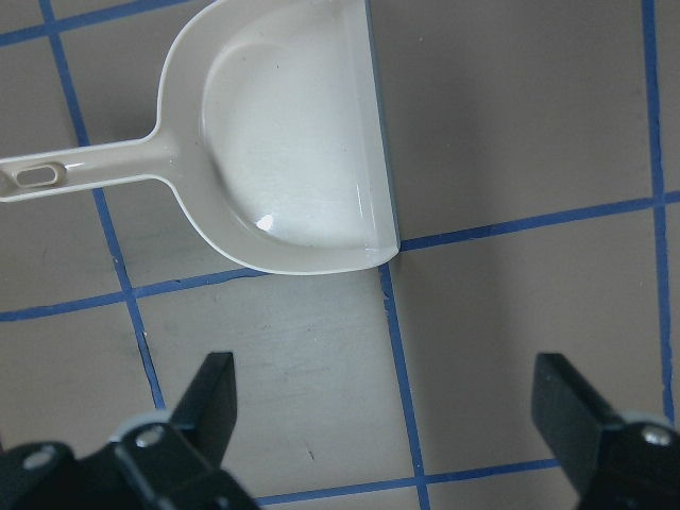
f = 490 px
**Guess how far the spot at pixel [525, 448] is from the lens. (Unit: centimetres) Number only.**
45.8

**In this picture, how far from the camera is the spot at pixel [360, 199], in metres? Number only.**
0.430

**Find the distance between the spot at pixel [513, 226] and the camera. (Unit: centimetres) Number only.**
42.9

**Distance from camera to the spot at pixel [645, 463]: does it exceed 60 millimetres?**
Yep.

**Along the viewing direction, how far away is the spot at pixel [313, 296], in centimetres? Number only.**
44.3

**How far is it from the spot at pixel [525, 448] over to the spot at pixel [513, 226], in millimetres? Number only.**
209

